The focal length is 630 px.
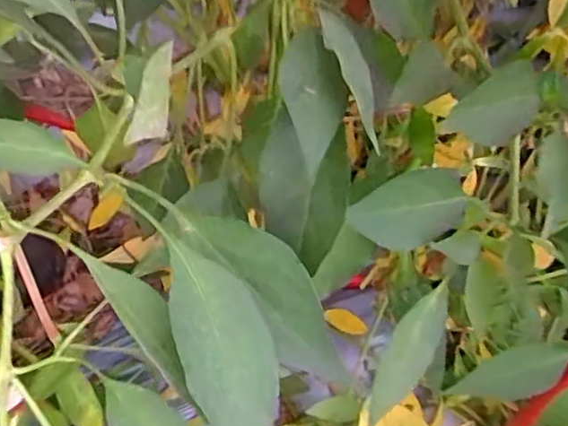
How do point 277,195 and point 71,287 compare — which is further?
point 71,287

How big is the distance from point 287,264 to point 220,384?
39mm

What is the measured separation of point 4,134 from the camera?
0.540 ft

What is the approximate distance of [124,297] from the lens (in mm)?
178

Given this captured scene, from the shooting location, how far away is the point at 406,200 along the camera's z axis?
0.728 feet

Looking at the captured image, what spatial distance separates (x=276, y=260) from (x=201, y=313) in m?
0.03

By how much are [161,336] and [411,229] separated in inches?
3.84

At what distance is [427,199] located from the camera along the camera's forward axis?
225 mm

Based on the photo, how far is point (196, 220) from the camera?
0.19m

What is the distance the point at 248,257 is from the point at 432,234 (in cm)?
7.8

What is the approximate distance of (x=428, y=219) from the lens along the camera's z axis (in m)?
0.23

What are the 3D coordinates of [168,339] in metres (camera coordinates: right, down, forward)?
(-0.033, 0.036, 0.178)

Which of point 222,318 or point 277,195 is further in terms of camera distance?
point 277,195

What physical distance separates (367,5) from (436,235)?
3.34 inches

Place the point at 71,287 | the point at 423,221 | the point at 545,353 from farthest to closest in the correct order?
the point at 71,287 > the point at 545,353 > the point at 423,221

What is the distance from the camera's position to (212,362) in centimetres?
17.8

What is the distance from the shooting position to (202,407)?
0.18m

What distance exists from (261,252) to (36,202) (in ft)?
1.67

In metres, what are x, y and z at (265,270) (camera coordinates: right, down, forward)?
(-0.006, 0.017, 0.187)

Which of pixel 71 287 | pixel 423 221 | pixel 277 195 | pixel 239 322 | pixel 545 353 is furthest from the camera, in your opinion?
pixel 71 287

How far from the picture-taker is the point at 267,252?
184mm

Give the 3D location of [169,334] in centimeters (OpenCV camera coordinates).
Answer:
(-3.3, 3.5, 17.8)

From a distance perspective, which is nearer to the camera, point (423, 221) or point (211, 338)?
point (211, 338)
